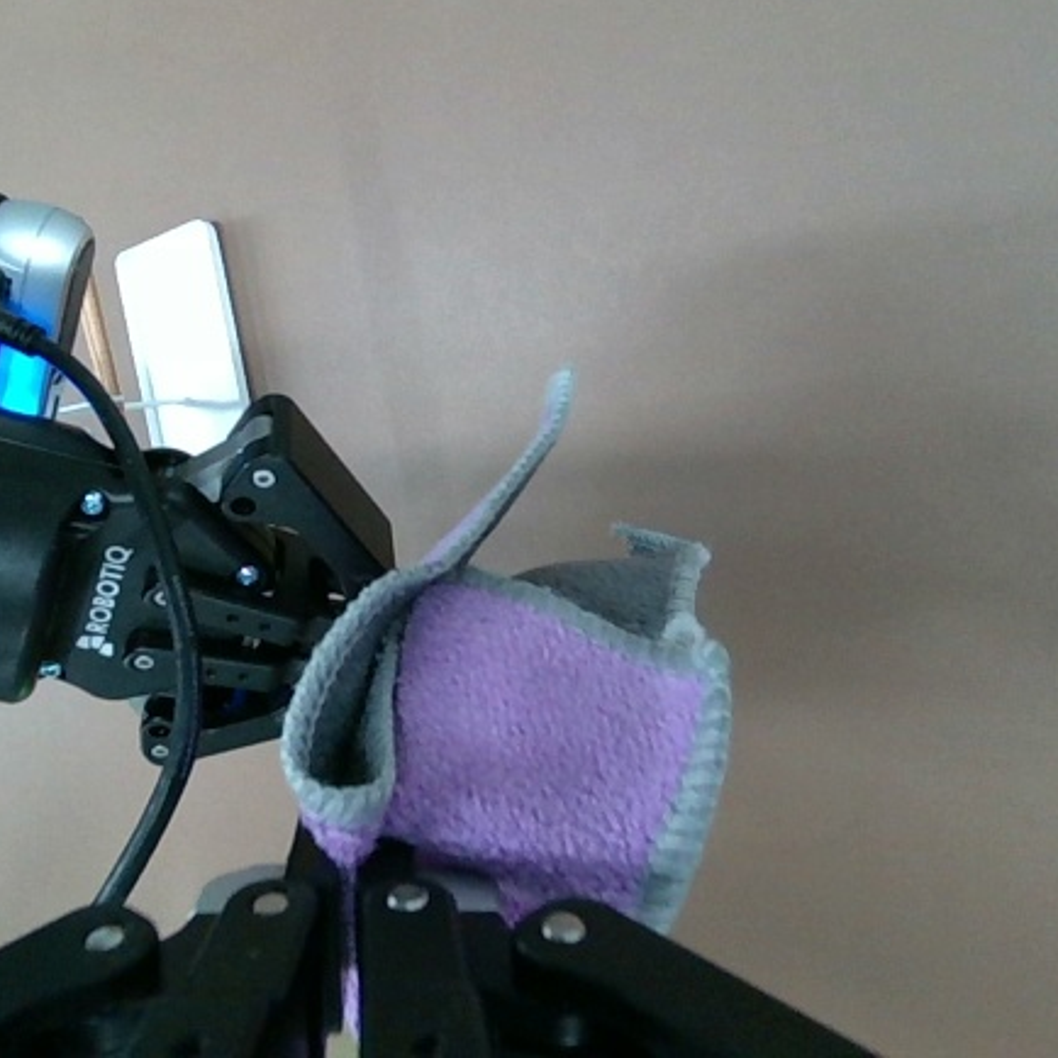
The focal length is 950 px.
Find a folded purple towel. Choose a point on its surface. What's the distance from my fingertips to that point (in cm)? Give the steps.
Where the fingertips would meet: pixel (365, 820), depth ≈ 16.4 cm
Folded purple towel: pixel (532, 730), depth ≈ 12.9 cm
Forward = object depth − fingertip depth = 12.9 − 16.4 = -3.5 cm
Right of the fingertips ≈ 2.5 cm
Down from the fingertips ≈ -2.5 cm
Straight-line distance = √(forward² + right² + down²) = √((-3.5)² + 2.5² + (-2.5)²) = 5.0 cm
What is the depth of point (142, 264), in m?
0.689
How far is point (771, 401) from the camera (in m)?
0.470
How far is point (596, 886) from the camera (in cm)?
12.4
